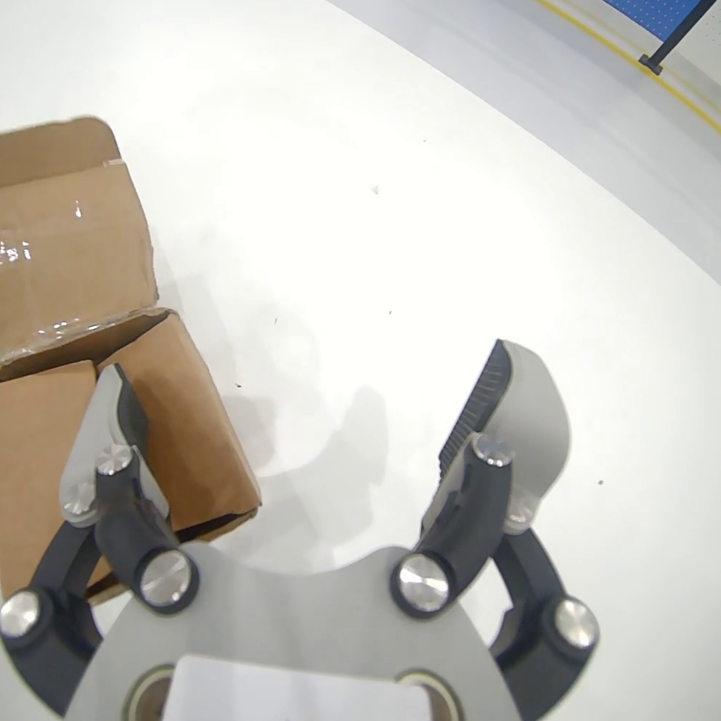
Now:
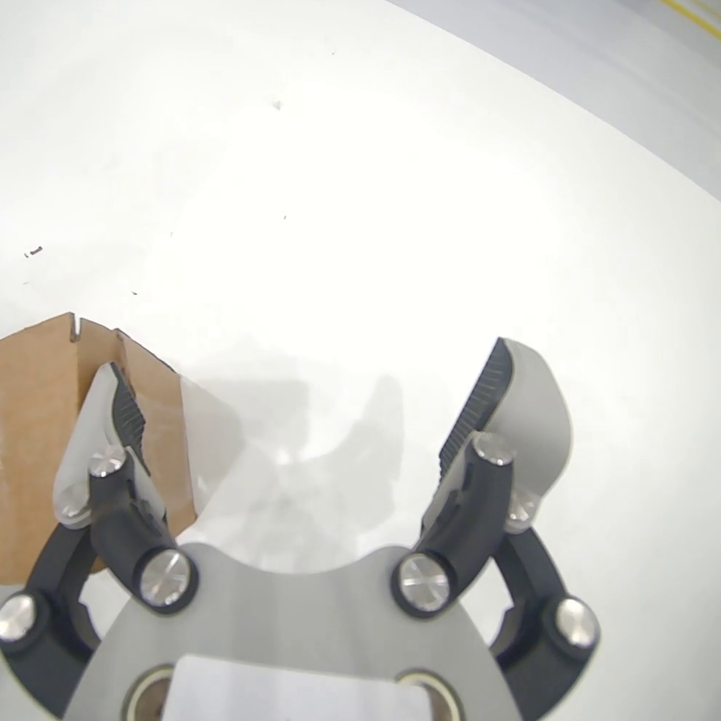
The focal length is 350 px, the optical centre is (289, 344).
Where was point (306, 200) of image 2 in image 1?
[410, 296]
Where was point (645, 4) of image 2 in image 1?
[640, 83]
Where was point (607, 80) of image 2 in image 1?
[602, 154]
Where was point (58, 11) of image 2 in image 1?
[139, 48]
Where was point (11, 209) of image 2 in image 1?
hidden
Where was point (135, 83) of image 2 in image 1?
[229, 146]
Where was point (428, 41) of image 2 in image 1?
[509, 139]
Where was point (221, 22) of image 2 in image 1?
[314, 91]
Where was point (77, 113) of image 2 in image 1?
[167, 170]
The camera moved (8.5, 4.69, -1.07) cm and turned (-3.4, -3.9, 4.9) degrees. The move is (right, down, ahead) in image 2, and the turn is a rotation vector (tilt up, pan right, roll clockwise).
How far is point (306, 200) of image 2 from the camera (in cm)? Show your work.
In image 1: (410, 296)
Lens distortion: small
With the camera's turn undone = (410, 296) rotated by (3.4, 3.9, -4.9) degrees = (433, 261)
Shift in x = 433 - 306 = 127 px
Pixels from centre = 433 - 289 = 144 px
Depth = (focal length * move right - pixels from centre * move ahead) / shift = (350 * 8.5 - 144 * (-1.07)) / 127 = (2975 - (-154.08)) / 127 = 3129.08 / 127 = 24.6 cm
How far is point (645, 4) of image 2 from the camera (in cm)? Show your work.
In image 1: (640, 83)
Lens distortion: too large to triangulate
Depth ≈ 150.3 cm
